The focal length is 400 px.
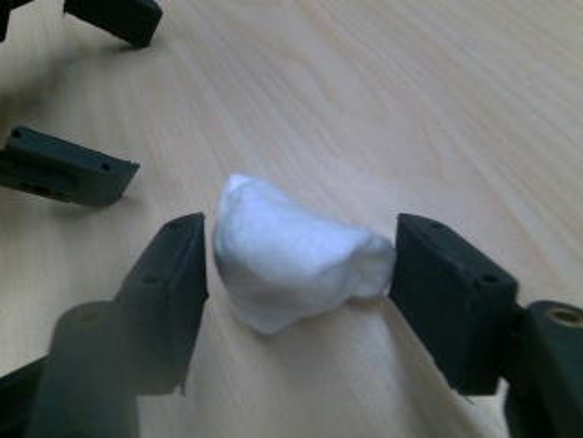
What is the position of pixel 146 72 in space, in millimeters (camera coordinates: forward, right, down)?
(189, -71, -72)

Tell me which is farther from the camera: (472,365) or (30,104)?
(30,104)

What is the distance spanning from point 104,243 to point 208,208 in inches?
1.57

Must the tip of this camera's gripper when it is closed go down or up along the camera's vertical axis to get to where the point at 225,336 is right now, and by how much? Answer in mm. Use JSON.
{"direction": "down", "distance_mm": 27}

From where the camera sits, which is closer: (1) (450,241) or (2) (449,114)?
(1) (450,241)

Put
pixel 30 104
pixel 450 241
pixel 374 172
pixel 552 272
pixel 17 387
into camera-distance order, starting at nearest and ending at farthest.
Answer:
pixel 17 387 < pixel 450 241 < pixel 552 272 < pixel 374 172 < pixel 30 104

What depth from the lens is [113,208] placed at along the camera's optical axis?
14.7 cm

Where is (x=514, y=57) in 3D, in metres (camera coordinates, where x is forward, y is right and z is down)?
(0.159, 0.086, -0.063)

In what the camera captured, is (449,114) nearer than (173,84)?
Yes

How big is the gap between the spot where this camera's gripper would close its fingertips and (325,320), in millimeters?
23

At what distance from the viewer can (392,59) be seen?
168 millimetres

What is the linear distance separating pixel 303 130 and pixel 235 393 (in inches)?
3.81

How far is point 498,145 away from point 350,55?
7.2cm

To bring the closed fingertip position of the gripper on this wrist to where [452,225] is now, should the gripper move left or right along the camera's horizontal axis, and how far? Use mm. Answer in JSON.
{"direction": "right", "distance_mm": 49}

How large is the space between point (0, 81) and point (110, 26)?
0.232ft

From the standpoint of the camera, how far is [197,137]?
0.161 metres

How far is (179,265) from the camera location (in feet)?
0.238

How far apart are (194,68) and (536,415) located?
0.180 m

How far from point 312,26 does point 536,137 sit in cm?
10.8

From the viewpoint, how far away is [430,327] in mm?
80

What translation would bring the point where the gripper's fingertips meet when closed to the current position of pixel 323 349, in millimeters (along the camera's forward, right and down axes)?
(-1, 8, 28)

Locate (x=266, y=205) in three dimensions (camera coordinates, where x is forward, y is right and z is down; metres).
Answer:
(0.079, -0.005, -0.003)

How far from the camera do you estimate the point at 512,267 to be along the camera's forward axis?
0.383 feet

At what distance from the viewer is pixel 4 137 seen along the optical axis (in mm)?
175

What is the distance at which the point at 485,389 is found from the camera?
0.241 ft

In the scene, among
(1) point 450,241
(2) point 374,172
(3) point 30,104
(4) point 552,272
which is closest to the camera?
(1) point 450,241

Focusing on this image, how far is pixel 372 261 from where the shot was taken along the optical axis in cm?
8.5
